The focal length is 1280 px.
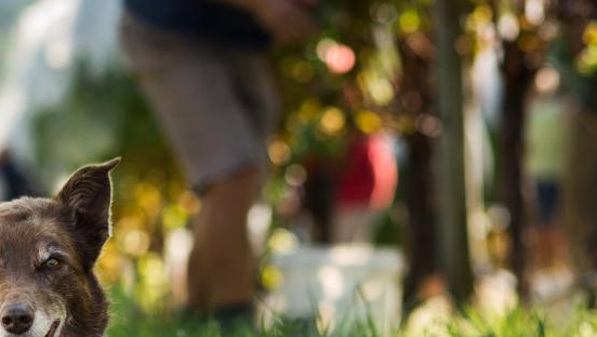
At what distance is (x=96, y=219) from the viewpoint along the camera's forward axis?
8.25 feet

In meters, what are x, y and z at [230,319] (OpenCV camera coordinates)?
(-0.27, 0.61, 5.16)

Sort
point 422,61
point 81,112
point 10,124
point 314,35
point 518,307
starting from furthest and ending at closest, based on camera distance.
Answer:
point 10,124
point 81,112
point 422,61
point 314,35
point 518,307

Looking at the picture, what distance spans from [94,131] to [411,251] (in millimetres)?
4615

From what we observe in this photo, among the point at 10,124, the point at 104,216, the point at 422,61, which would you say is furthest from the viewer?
the point at 10,124

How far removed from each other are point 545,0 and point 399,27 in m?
1.53

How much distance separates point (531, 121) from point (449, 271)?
16.1 feet

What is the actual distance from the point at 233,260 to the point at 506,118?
2036 millimetres

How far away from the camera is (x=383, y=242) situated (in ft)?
35.8

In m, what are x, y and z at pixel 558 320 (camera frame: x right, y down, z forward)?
(1.17, 0.68, 5.88)

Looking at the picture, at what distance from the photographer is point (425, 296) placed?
24.6ft

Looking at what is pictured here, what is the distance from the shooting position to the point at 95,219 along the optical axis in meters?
2.51

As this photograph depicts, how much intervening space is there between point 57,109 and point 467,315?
28.5 ft

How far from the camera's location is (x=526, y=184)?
682 cm

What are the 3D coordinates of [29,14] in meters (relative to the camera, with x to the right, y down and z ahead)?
(-3.83, -2.19, 17.97)

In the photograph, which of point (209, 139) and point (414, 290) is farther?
point (414, 290)

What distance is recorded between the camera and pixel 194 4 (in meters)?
5.40

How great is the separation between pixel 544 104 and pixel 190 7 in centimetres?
586

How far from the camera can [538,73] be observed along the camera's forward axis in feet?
22.4

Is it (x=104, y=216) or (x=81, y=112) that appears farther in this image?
(x=81, y=112)

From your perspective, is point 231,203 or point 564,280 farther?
point 564,280

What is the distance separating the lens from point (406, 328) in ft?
14.8

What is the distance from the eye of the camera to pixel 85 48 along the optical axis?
12163mm
